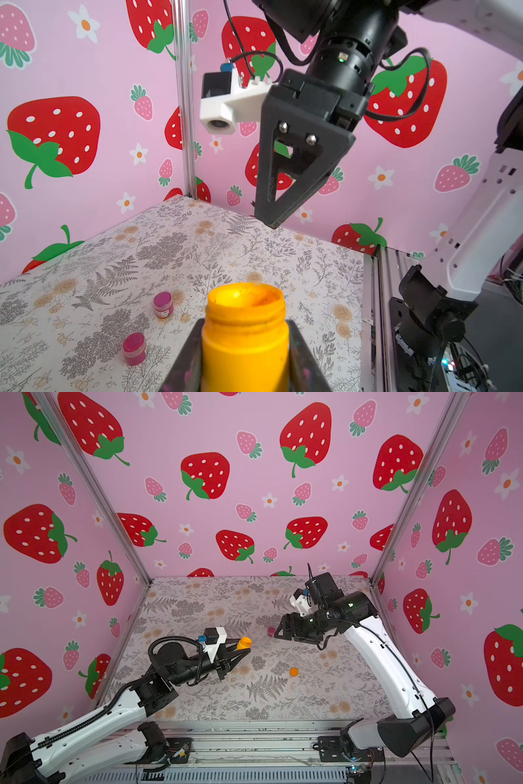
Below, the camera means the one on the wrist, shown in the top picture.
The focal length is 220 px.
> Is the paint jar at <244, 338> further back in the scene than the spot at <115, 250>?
Nope
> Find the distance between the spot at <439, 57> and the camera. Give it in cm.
47.4 cm
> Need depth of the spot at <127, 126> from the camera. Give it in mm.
620 mm
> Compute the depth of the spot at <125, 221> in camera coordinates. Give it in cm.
66.6 cm
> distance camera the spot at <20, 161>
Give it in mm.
432 mm
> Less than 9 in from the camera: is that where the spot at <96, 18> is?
Nope
